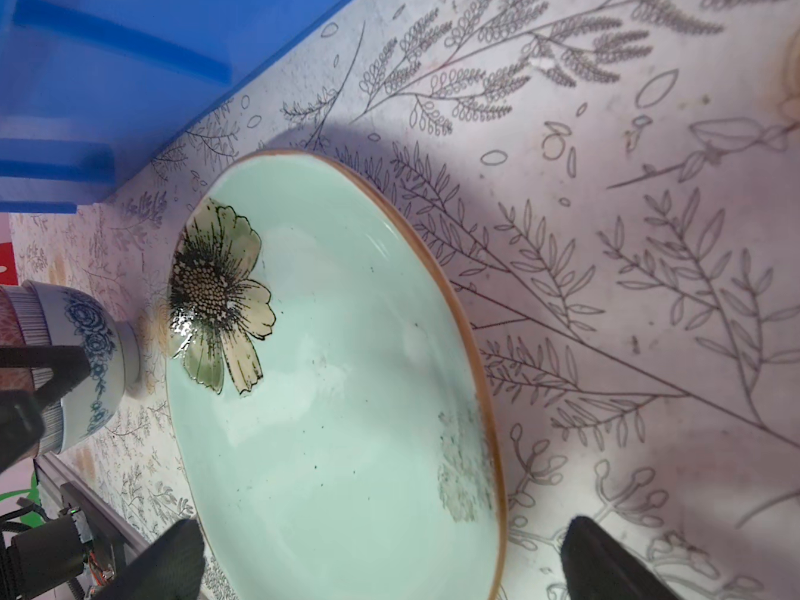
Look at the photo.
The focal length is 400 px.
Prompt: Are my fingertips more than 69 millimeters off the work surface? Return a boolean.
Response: False

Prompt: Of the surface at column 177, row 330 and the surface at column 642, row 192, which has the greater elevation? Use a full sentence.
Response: The one that's higher is the surface at column 177, row 330.

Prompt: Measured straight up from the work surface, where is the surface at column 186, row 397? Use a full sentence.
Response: Relative to the work surface, the height of the surface at column 186, row 397 is 19 millimeters.

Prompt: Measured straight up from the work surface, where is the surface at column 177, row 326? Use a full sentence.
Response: Measured up from the work surface, the surface at column 177, row 326 is at 21 millimeters.

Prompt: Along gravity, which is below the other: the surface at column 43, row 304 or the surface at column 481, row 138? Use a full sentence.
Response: Of the surface at column 43, row 304 and the surface at column 481, row 138, the surface at column 481, row 138 is lower.

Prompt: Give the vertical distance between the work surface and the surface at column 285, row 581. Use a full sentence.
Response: The surface at column 285, row 581 is 17 millimeters above the work surface.

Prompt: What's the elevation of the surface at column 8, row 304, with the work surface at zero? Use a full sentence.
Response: The surface at column 8, row 304 is 72 millimeters above the work surface.

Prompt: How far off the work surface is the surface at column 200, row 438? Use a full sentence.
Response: Measured up from the work surface, the surface at column 200, row 438 is at 18 millimeters.

